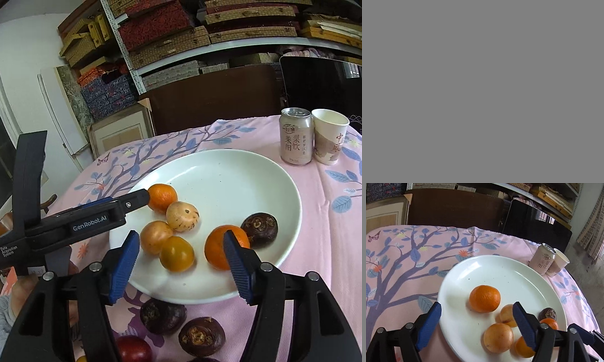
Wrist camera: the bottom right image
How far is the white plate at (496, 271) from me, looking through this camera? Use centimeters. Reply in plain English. The white plate at (496, 271) sits 25.3 centimeters from the camera.
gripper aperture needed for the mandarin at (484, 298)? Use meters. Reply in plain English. The real-world width of the mandarin at (484, 298) is close to 0.046 meters.
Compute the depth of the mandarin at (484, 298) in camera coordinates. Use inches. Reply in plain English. Measured from the camera, the mandarin at (484, 298) is 5.9 inches away.
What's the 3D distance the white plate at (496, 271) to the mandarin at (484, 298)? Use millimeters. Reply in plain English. The mandarin at (484, 298) lies at a distance from the white plate at (496, 271) of about 116 millimeters.
